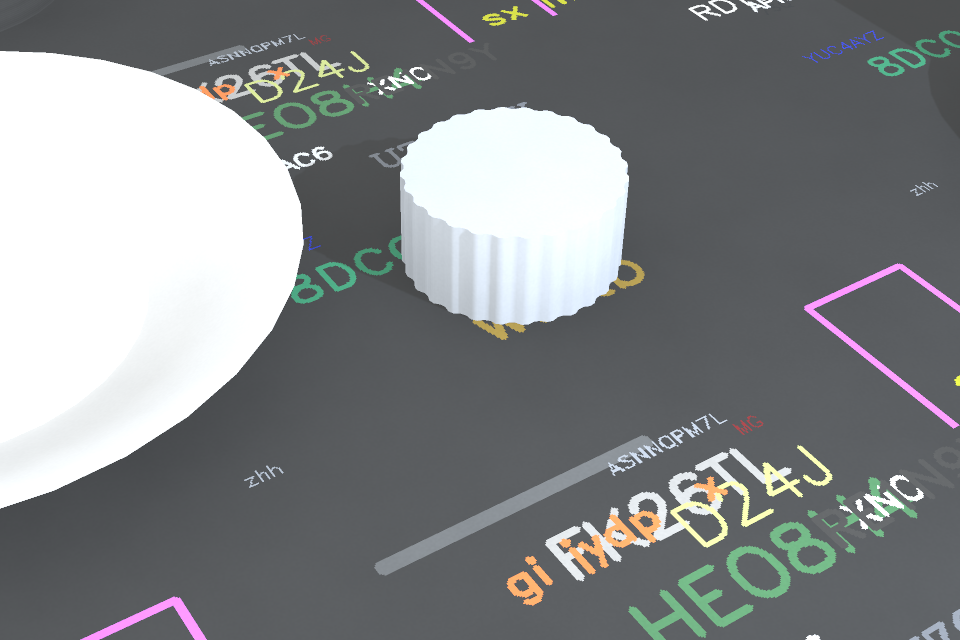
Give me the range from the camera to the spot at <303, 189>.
roughly 42.3cm
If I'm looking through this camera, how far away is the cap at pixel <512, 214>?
roughly 37.0cm
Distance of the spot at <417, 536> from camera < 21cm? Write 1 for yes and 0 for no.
0
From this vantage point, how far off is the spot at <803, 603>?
roughly 31.4cm
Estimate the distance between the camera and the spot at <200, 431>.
roughly 35.0cm
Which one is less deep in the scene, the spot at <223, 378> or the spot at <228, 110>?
the spot at <223, 378>
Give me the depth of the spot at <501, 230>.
roughly 36.5cm
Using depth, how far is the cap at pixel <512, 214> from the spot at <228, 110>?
roughly 9.1cm
